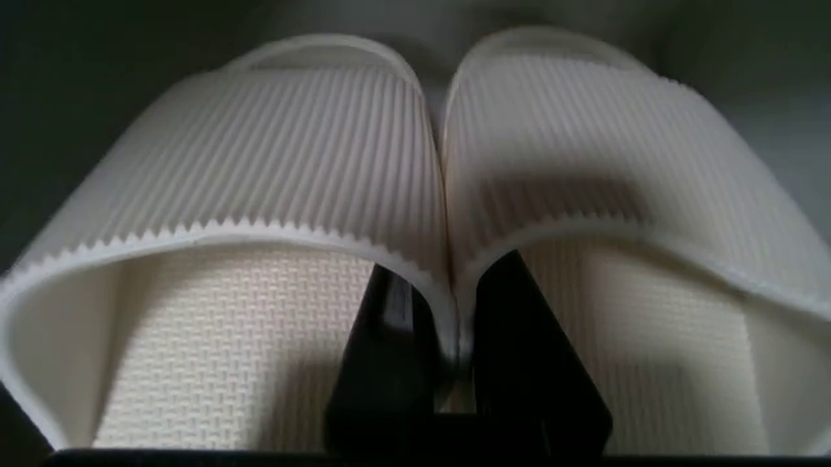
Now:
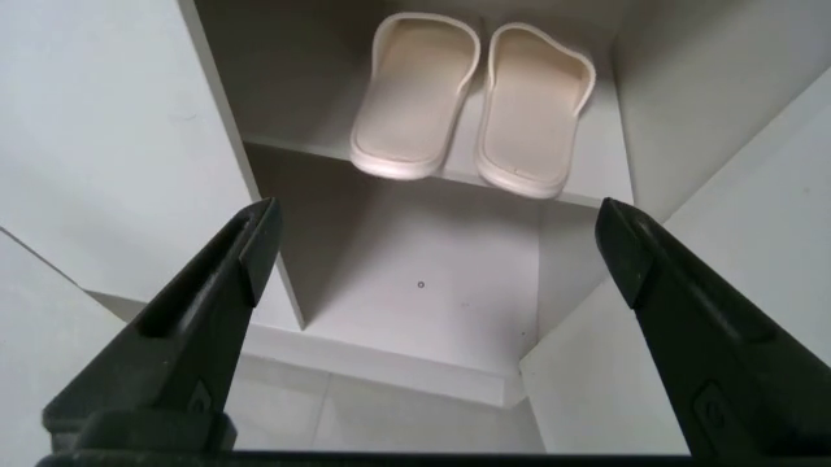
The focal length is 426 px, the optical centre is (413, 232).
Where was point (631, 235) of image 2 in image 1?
on the gripper
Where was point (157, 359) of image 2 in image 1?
on the gripper
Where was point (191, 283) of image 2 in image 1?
on the gripper
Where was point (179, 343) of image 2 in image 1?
on the gripper
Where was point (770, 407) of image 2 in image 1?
on the gripper
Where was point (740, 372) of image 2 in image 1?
on the gripper
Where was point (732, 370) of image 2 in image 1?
on the gripper
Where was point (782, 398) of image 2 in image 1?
on the gripper
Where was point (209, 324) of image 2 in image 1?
on the gripper
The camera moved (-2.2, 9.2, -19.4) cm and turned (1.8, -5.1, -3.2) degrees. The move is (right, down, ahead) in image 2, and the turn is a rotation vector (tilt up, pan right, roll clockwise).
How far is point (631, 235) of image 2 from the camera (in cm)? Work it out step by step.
Match in image 1: it moves with the camera, so can't triangulate
Depth ≈ 10.4 cm
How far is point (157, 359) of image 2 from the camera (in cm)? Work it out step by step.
Match in image 1: it moves with the camera, so can't triangulate
Depth ≈ 6.8 cm
